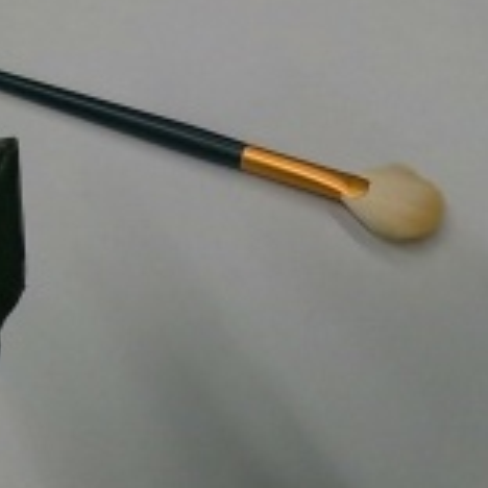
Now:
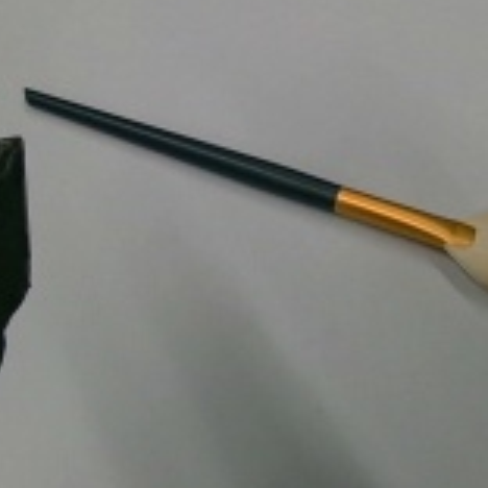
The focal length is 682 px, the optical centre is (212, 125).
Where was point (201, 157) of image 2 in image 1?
[115, 119]
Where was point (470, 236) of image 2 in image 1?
[364, 187]
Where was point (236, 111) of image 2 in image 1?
[150, 78]
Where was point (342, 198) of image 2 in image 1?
[247, 155]
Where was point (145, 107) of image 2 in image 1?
[62, 74]
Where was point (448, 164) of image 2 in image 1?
[348, 126]
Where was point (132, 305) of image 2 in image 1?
[43, 255]
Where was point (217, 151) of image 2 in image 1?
[130, 113]
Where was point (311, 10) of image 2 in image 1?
out of view
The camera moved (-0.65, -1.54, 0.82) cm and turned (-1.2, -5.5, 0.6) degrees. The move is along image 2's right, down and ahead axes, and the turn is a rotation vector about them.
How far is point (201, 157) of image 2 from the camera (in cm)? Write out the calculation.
In image 1: (115, 119)
Lens distortion: small
With the camera's turn undone = (115, 119) rotated by (1.2, 5.5, -0.6) degrees = (181, 105)
Disparity in y = 105 - 157 = -52 px
Pixels from centre = 105 - 125 = -20 px
Depth = (focal length * move down - pixels from centre * move ahead) / disparity = (682 * (-1.54) - (-20) * 0.82) / (-52) = (-1050.28 - (-16.4)) / (-52) = -1033.88 / (-52) = 19.9 cm
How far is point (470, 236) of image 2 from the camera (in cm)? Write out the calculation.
In image 1: (364, 187)
Lens distortion: small
With the camera's turn undone = (364, 187) rotated by (1.2, 5.5, -0.6) degrees = (435, 172)
Disparity in y = 172 - 236 = -64 px
Pixels from centre = 172 - 125 = 47 px
Depth = (focal length * move down - pixels from centre * move ahead) / disparity = (682 * (-1.54) - 47 * 0.82) / (-64) = (-1050.28 - 38.54) / (-64) = -1088.82 / (-64) = 17.0 cm
